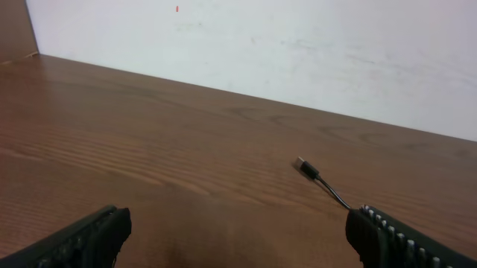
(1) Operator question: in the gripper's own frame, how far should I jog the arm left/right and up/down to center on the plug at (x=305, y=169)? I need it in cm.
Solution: Right: 10.5 centimeters; down: 14.8 centimeters
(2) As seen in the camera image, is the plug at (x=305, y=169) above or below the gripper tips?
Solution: Above
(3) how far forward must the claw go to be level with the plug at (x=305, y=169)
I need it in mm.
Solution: Approx. 252 millimeters
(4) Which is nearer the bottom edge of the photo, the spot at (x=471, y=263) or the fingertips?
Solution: The spot at (x=471, y=263)
